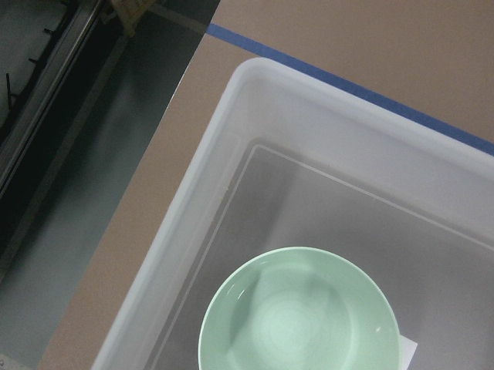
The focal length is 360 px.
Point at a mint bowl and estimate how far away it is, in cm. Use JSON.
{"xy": [301, 311], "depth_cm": 25.6}
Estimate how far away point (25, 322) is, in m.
1.057
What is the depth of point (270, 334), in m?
0.254
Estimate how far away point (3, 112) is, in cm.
100.1
